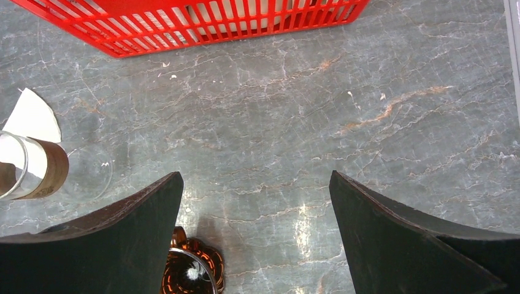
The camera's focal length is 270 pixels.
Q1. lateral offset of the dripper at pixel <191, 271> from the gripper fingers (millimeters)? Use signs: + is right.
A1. -90

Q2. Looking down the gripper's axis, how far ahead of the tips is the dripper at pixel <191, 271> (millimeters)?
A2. 17

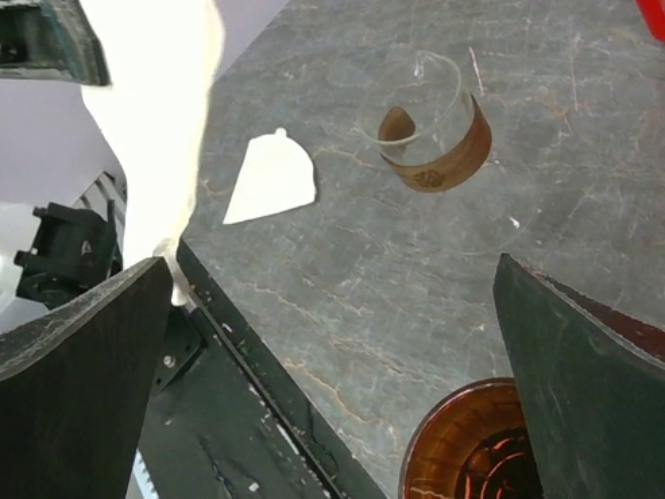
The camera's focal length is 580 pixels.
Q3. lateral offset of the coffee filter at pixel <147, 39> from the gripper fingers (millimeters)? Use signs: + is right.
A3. -45

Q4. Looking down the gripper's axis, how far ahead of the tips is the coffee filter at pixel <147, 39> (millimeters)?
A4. 41

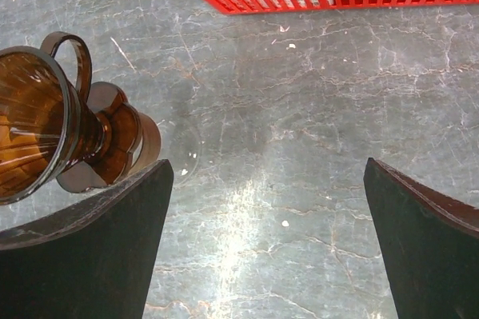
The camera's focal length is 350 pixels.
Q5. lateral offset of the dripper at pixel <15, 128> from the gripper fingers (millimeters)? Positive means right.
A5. -195

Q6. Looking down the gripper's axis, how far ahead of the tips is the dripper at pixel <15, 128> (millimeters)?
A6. 87

